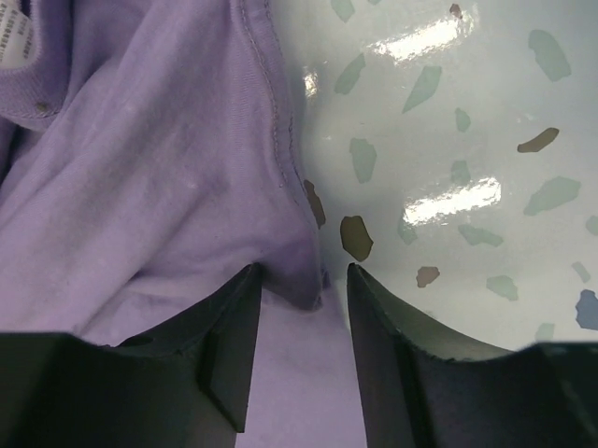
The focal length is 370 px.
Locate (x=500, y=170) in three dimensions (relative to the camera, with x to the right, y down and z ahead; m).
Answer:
(0.072, -0.022, 0.136)

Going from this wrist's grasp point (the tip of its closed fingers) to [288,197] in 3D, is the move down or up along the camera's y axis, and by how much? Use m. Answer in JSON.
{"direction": "up", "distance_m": 0.030}

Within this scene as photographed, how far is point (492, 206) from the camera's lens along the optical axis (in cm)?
14.1

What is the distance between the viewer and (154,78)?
0.374ft

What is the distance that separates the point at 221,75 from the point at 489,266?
0.412ft

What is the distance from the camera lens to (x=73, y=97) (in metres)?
0.121

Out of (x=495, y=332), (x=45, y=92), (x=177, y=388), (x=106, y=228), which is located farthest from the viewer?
(x=495, y=332)

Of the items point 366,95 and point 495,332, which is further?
point 495,332

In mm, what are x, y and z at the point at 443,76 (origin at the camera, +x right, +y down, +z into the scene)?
(48, -54, 127)

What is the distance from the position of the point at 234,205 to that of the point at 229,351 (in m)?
0.065

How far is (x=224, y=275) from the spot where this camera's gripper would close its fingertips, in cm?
3.2

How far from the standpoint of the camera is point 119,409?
0.044m

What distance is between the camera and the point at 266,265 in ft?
0.486

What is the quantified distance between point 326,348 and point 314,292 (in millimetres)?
32

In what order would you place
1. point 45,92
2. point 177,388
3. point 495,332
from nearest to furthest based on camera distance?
point 177,388, point 45,92, point 495,332

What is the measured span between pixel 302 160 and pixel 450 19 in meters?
0.069

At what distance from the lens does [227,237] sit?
0.145 meters

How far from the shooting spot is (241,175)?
13.4cm

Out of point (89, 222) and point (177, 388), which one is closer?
point (177, 388)

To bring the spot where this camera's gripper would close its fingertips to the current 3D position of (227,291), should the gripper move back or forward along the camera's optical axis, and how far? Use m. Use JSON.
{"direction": "back", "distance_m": 0.037}

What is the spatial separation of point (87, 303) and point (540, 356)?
0.162 m

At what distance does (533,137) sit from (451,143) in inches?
1.11

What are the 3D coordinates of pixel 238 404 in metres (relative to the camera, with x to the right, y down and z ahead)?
(-0.019, 0.048, 0.100)

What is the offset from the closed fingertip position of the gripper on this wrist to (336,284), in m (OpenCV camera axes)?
(0.015, 0.006, 0.011)

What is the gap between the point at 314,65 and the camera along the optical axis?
0.131 meters

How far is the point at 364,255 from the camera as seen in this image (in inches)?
6.06
